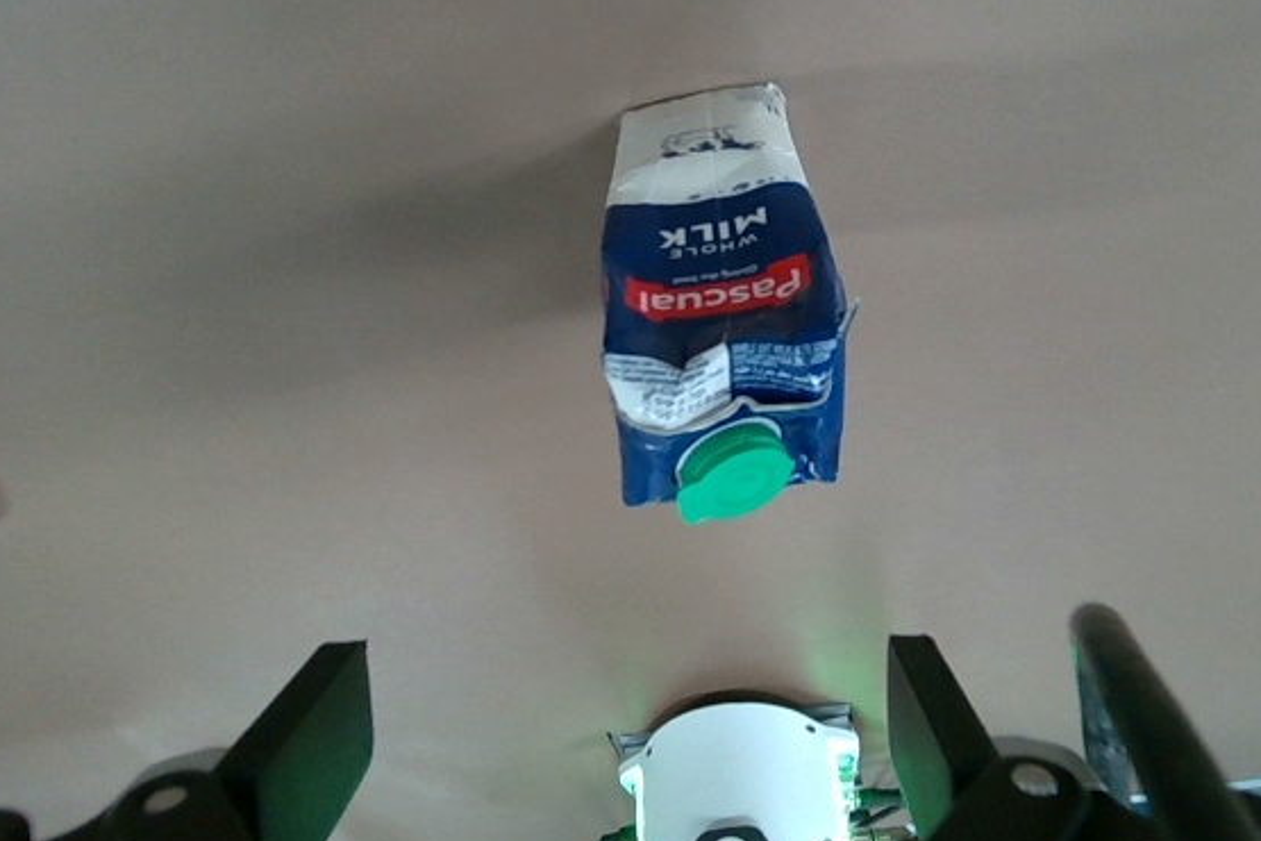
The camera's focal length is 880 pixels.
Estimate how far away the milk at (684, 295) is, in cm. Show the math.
Real span ≈ 6.8 cm
Endpoints: (602, 306), (838, 276)
Span in the image = sqrt((838 - 602)^2 + (306 - 276)^2) = 238 px
Distance from the camera = focal length * real span / span in the image = 880 * 6.8 / 238 = 25.1 cm
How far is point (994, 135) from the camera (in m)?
0.41
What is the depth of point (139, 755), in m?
0.69
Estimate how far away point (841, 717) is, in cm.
66.2
